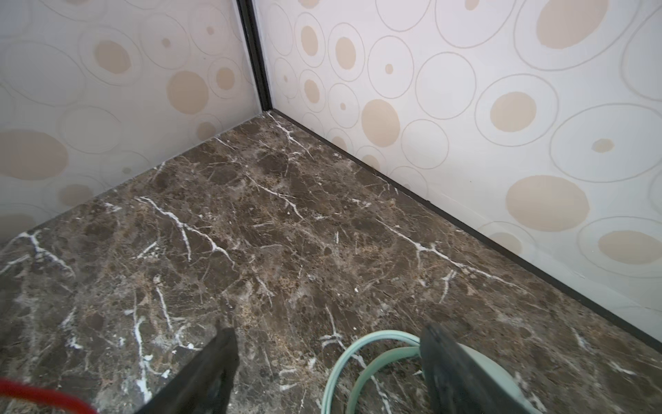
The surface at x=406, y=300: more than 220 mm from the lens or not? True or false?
True.
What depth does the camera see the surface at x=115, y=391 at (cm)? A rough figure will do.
31 cm.
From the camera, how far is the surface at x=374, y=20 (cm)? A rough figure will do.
42 cm.
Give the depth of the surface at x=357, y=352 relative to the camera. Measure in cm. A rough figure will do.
34 cm.
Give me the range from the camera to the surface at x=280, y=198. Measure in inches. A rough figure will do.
21 in.
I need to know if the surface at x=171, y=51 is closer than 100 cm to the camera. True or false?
True.
